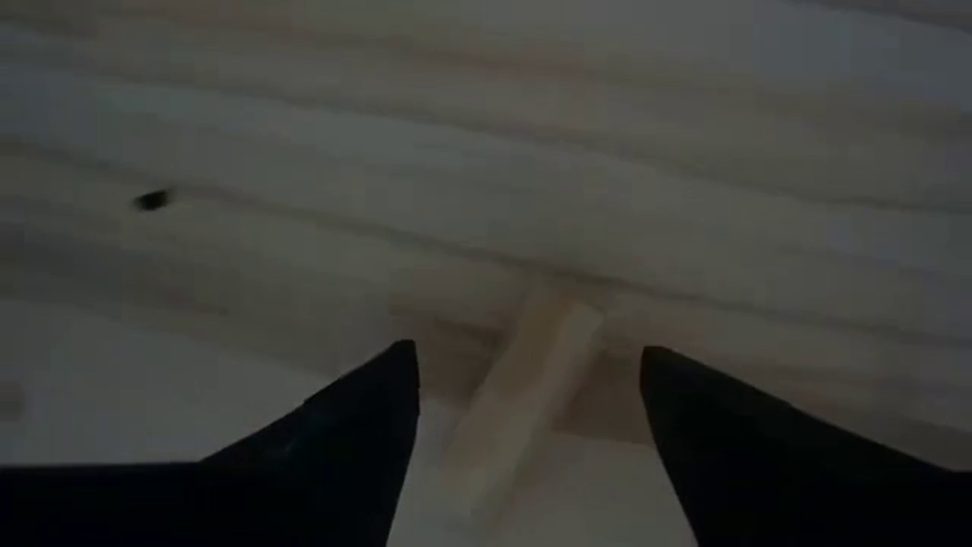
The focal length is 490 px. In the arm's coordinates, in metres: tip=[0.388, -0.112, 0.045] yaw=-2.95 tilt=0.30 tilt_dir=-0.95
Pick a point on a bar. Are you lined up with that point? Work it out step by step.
Bar: at (524, 386)
Spot straight below the gripper: (543, 318)
Offset right in the image ≈ -0.005 m
Offset up in the image ≈ -0.022 m
Image right, in the arm's axes = (cos(yaw), sin(yaw)) = (cos(-2.95), sin(-2.95)) = (-0.982, -0.190)
Image up, in the arm's axes = (-sin(yaw), cos(yaw)) = (0.190, -0.982)
Move = offset right × image right + offset up × image up = -0.005 × (-0.982, -0.190) + (-0.022) × (0.190, -0.982) = (0.001, 0.023) m
Target = tip + move = (0.388, -0.112) + (0.001, 0.023) = (0.389, -0.089) m
Distance to move = √(0.001² + 0.023²) = 0.023 m
Lined up (within 0.02 m)? 0.023 ≥ 0.02, so no
